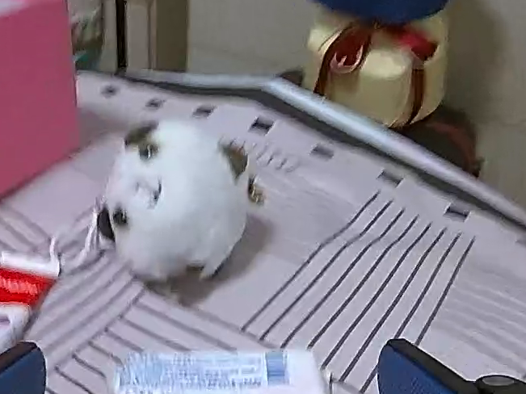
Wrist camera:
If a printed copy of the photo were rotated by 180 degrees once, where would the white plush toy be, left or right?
right

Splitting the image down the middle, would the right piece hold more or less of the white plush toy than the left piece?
less

